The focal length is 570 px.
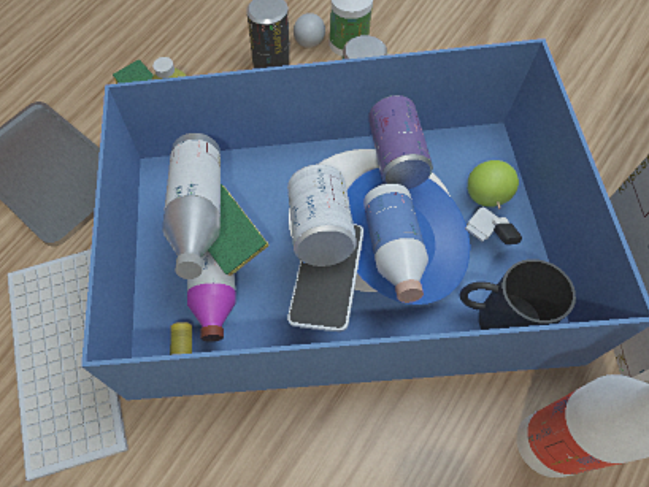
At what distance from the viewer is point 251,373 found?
66.2 centimetres

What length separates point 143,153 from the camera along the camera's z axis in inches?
35.17

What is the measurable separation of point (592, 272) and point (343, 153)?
1.240 ft

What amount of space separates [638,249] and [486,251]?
0.185 m

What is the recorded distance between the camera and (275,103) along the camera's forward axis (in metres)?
0.834

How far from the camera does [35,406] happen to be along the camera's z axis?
702 millimetres

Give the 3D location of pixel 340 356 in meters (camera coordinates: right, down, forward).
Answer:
(0.016, 0.125, 0.631)

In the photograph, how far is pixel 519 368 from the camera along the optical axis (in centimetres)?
75.7

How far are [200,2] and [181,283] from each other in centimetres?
59.4

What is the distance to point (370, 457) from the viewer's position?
2.323 feet

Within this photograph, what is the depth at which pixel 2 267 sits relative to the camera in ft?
2.661

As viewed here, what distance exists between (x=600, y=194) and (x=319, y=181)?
1.053 feet

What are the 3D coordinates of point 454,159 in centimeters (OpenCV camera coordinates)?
(19.9, -13.1, 91.4)

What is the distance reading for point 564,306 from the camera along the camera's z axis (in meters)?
0.715
